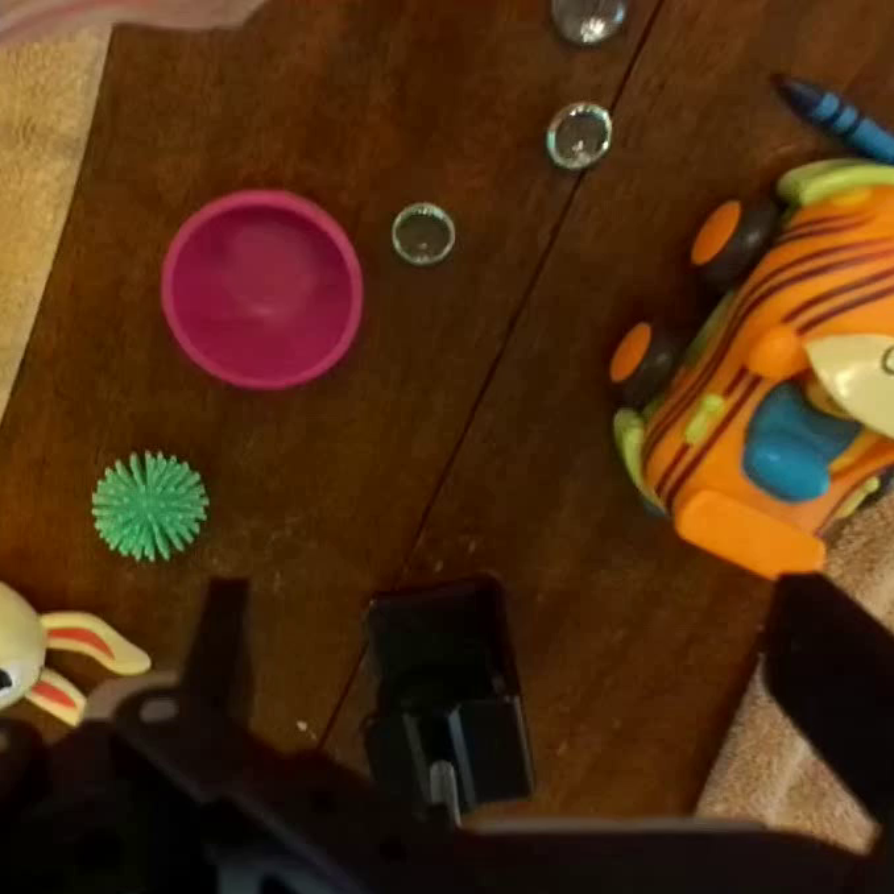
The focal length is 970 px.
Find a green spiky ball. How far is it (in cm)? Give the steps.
Location: (149, 508)
Opposite edges: (91, 506), (208, 506)
Size in the image = 208 − 91 = 117 px
Physical size ≈ 4.1 cm
Distance from the camera = focal length × physical size / size in the image = 970 × 4.1 / 117 = 34.0 cm
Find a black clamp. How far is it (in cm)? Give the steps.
Location: (445, 700)
Opposite edges: (372, 713), (519, 690)
Size in the image = √((519 − 372)² + (713 − 690)²) = 149 px
Physical size ≈ 5.2 cm
Distance from the camera = focal length × physical size / size in the image = 970 × 5.2 / 149 = 33.9 cm
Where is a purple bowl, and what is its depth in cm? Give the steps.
Location: (261, 290)
Opposite edges: (160, 290), (363, 290)
Size in the image = 363 − 160 = 203 px
Physical size ≈ 6.0 cm
Distance from the camera = focal length × physical size / size in the image = 970 × 6.0 / 203 = 28.7 cm
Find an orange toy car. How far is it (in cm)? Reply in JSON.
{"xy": [830, 368], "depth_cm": 25.8}
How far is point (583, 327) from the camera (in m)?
0.321
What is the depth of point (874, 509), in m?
0.333
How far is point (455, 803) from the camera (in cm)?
29.6
